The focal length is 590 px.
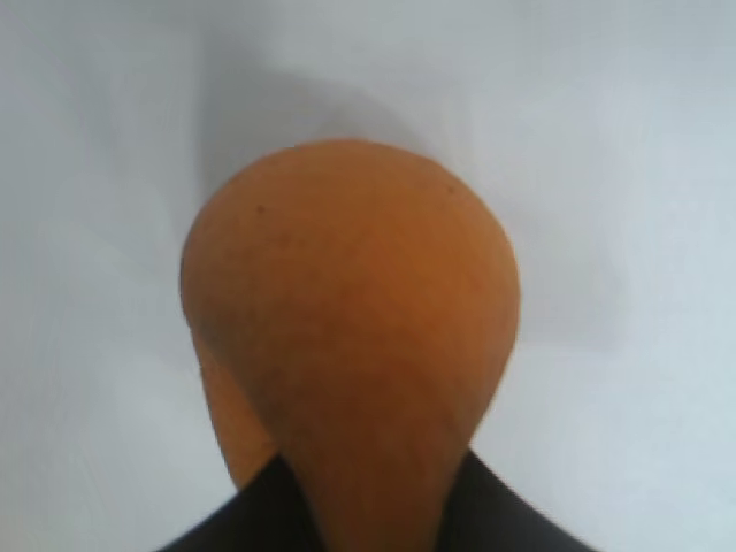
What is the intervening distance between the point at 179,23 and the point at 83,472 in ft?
0.42

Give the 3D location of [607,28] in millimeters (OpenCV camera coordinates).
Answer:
(50, -50, 126)

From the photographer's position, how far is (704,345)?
5.62 inches

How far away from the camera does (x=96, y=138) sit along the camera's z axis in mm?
145

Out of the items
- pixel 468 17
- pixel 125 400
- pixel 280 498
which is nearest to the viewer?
pixel 280 498

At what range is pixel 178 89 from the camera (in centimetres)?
13.9

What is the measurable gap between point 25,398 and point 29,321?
0.95 inches

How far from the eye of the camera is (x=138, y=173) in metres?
0.15

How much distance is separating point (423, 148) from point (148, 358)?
93 mm

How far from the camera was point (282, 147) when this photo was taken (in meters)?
0.14

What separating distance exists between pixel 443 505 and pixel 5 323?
14.1cm

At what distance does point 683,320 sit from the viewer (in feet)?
0.47

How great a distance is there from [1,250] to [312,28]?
0.328 ft

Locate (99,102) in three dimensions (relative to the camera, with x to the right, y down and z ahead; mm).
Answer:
(-65, -38, 142)

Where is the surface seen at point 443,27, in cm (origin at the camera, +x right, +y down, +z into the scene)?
(1.6, -5.1, 12.9)

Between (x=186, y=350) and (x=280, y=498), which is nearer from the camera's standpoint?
(x=280, y=498)

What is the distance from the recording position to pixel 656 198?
0.442ft

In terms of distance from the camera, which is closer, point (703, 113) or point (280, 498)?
point (280, 498)

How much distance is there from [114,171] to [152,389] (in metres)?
0.06

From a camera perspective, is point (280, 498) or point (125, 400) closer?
point (280, 498)

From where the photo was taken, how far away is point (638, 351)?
145 mm

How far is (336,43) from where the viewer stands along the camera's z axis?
132 mm

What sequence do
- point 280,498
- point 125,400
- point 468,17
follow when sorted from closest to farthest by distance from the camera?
point 280,498 → point 468,17 → point 125,400
